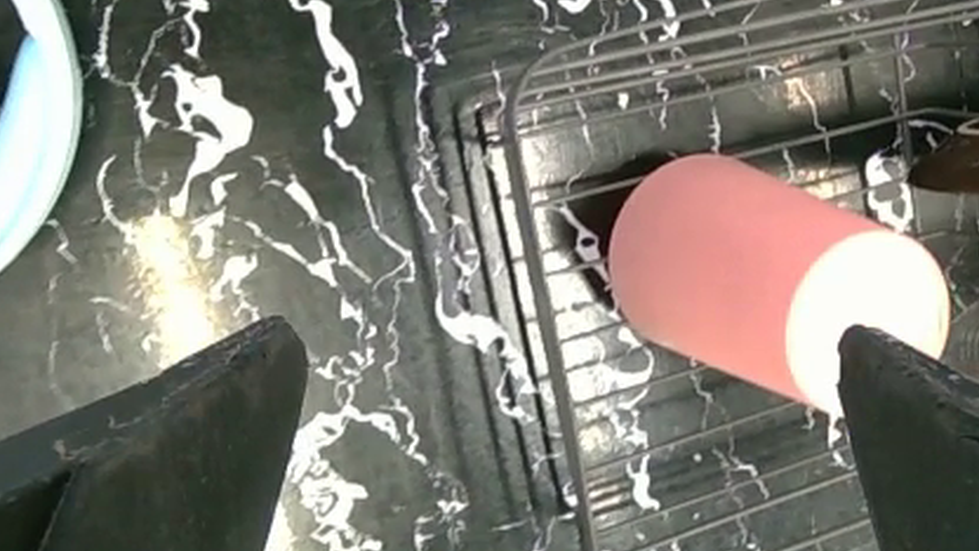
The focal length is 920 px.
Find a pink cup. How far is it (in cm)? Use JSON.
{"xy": [737, 269], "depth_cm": 30.3}
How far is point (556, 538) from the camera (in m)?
0.428
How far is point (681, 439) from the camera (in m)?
0.441
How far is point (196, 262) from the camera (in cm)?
36.9
